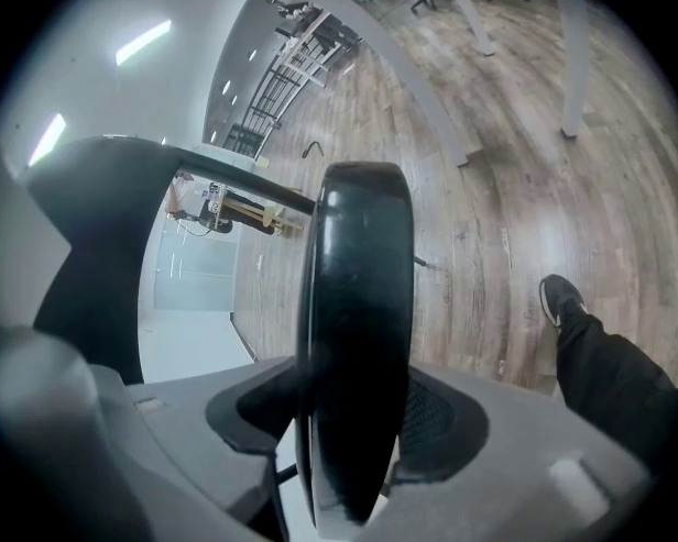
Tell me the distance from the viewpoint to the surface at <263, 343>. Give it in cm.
around 201.0 centimetres
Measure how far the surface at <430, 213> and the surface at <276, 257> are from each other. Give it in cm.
around 171.7 centimetres
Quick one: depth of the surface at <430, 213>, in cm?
around 60.8 centimetres
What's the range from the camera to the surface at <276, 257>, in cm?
around 190.7 centimetres
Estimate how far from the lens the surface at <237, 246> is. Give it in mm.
around 4683 millimetres
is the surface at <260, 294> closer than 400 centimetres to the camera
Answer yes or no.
yes
